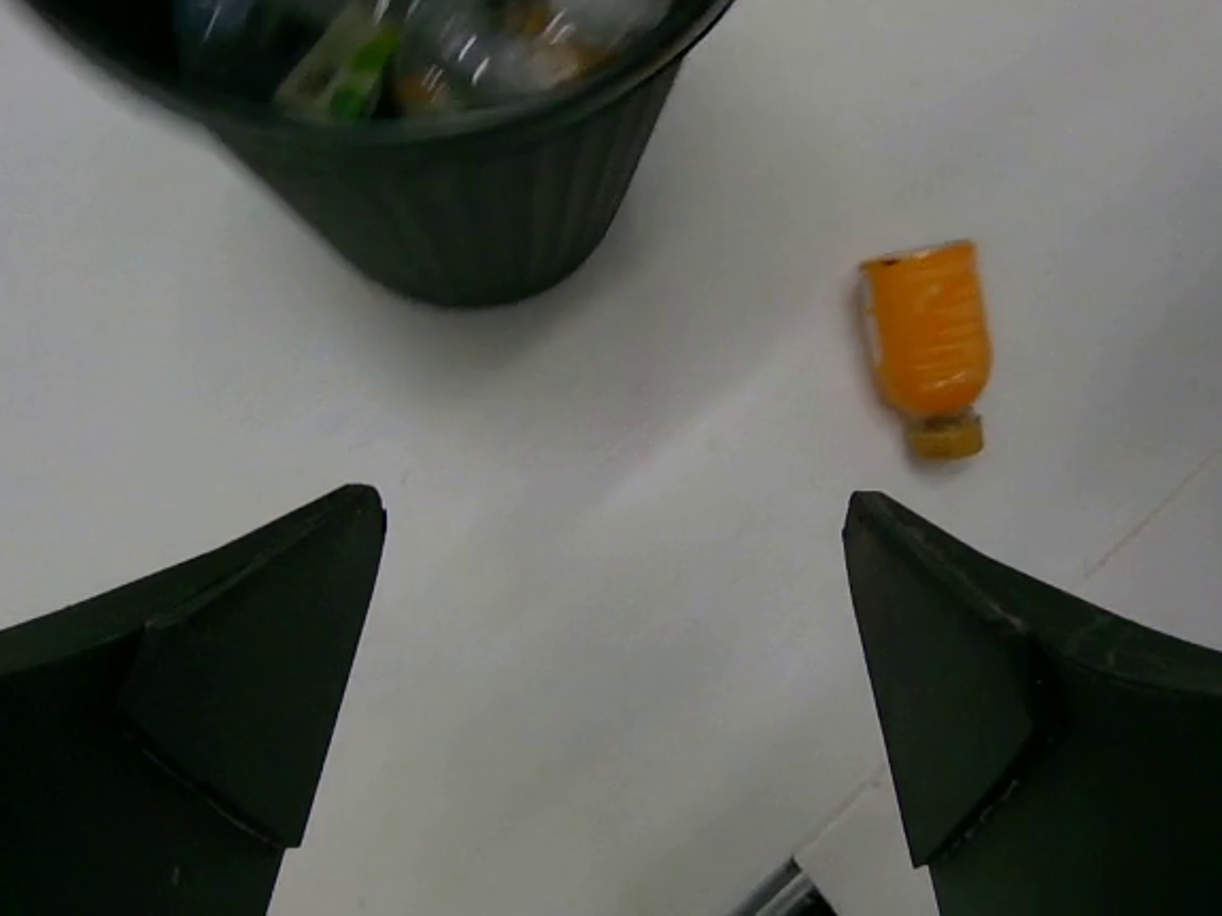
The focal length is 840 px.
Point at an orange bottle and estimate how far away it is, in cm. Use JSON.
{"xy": [921, 294], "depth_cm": 44.5}
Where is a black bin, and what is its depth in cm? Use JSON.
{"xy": [472, 209], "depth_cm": 29.4}
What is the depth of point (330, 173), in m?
0.259
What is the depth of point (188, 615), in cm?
8.9
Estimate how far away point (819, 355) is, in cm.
49.0
